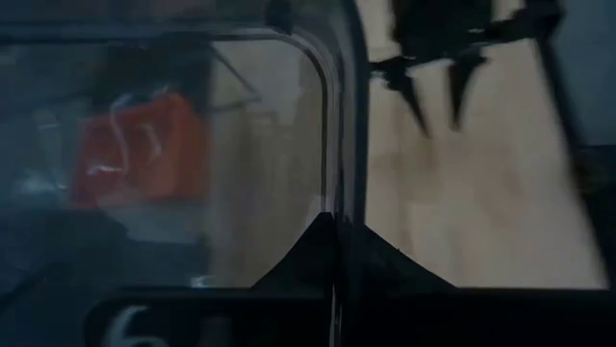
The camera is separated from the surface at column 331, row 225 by 9 centimeters.
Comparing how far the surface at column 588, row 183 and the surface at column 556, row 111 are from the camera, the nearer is the surface at column 588, row 183.
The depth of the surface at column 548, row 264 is 36 centimeters.
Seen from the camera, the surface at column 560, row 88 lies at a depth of 41 centimeters.
